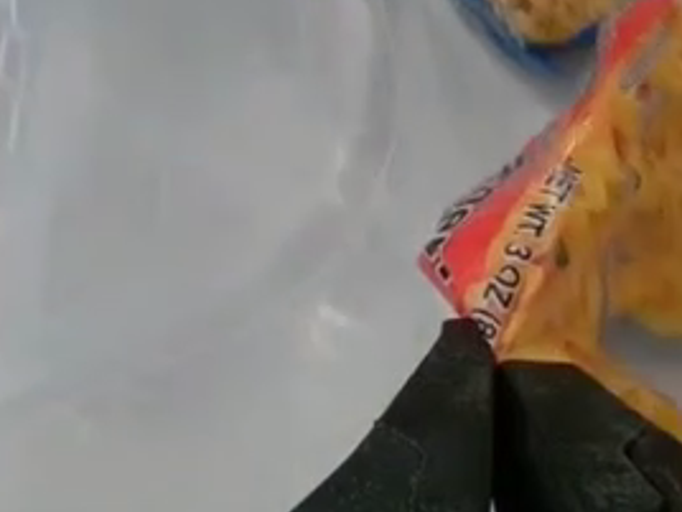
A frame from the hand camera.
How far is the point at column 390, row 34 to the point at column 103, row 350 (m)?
0.170 m or so.

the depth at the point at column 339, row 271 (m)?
It's roughly 0.292 m from the lens.

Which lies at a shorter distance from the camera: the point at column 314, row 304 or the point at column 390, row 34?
Should be the point at column 314, row 304.

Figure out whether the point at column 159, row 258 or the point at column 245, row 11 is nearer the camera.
The point at column 159, row 258 sits closer.

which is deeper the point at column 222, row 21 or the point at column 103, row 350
That's the point at column 222, row 21.

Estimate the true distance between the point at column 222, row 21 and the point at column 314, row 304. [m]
About 0.175 m.

